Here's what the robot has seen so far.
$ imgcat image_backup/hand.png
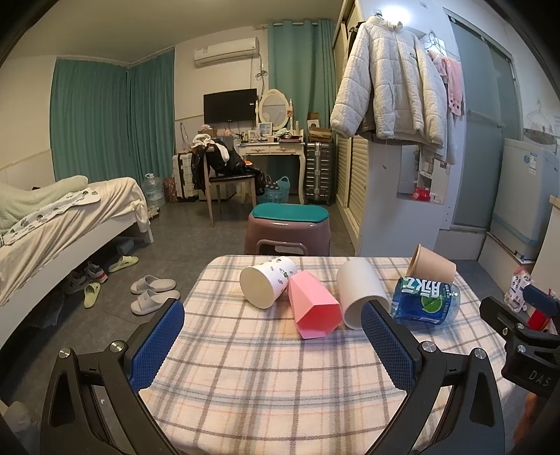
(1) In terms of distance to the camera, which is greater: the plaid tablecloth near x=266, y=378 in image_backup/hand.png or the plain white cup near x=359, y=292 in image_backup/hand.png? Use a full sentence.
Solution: Between the plaid tablecloth near x=266, y=378 in image_backup/hand.png and the plain white cup near x=359, y=292 in image_backup/hand.png, the greater distance from the camera belongs to the plain white cup.
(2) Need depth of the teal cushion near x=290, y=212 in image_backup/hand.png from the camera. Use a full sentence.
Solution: The depth of the teal cushion near x=290, y=212 in image_backup/hand.png is 86.4 cm.
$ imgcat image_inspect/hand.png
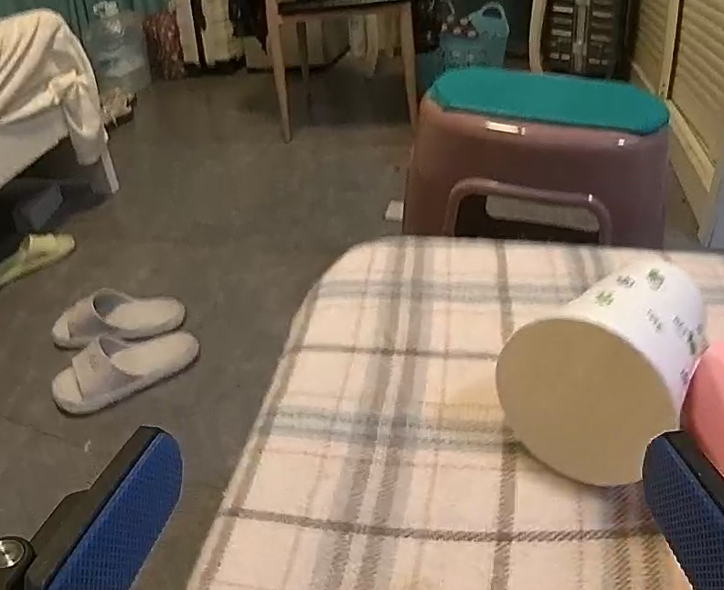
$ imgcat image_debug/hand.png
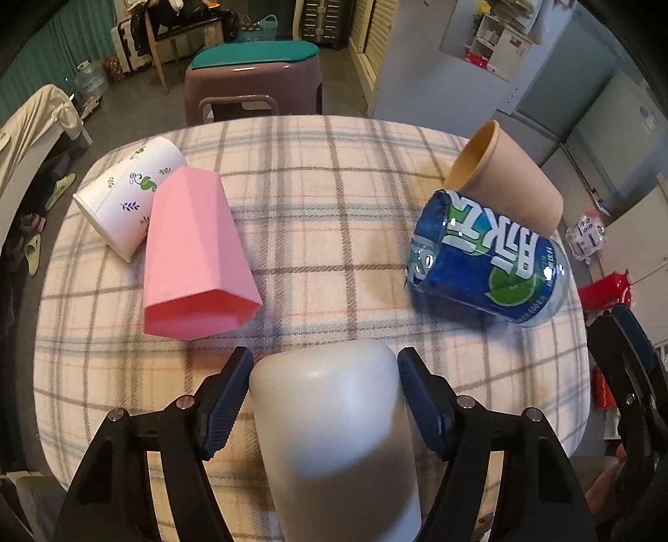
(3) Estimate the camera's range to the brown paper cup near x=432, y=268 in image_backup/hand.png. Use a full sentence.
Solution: From the lens, the brown paper cup near x=432, y=268 in image_backup/hand.png is about 29.6 cm away.
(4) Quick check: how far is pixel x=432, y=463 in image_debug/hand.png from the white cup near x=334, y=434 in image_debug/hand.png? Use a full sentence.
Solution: Pixel x=432, y=463 in image_debug/hand.png and the white cup near x=334, y=434 in image_debug/hand.png sit about 10.7 cm from each other.
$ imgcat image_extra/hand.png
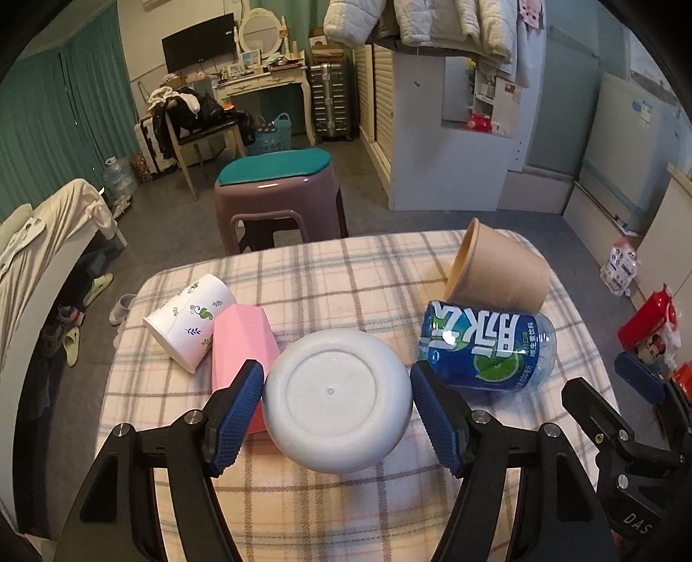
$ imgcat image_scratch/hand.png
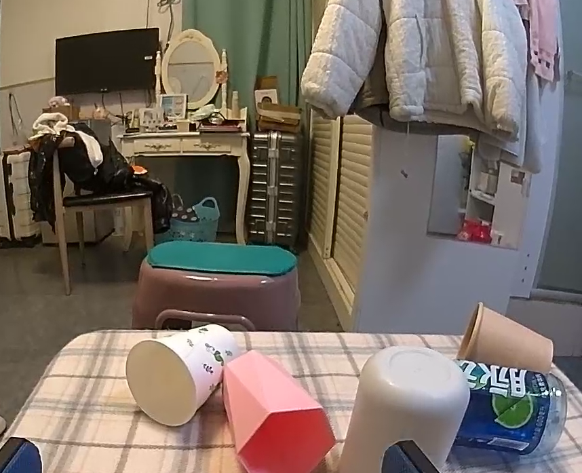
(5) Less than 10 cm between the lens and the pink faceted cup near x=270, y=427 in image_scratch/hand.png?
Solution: no
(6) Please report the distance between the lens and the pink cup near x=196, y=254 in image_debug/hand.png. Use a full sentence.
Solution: Seen from the camera, the pink cup near x=196, y=254 in image_debug/hand.png lies at a depth of 10.7 cm.
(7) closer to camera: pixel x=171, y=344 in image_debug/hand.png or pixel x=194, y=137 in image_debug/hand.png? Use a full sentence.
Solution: Checking pixel x=171, y=344 in image_debug/hand.png against pixel x=194, y=137 in image_debug/hand.png, the one with less depth is pixel x=171, y=344 in image_debug/hand.png.
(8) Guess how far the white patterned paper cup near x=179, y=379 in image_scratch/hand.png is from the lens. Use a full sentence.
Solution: From where the picture was taken, the white patterned paper cup near x=179, y=379 in image_scratch/hand.png is about 28.2 cm away.
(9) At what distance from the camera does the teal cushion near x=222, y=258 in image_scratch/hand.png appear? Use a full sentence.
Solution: The camera is separated from the teal cushion near x=222, y=258 in image_scratch/hand.png by 85.7 cm.
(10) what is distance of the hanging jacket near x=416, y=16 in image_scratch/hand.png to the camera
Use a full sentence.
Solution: Along the camera's viewing axis, the hanging jacket near x=416, y=16 in image_scratch/hand.png is 96.6 cm out.
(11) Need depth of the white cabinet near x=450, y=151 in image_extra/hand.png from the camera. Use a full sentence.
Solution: The depth of the white cabinet near x=450, y=151 in image_extra/hand.png is 97.8 cm.
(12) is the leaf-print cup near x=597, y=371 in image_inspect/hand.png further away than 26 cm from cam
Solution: no
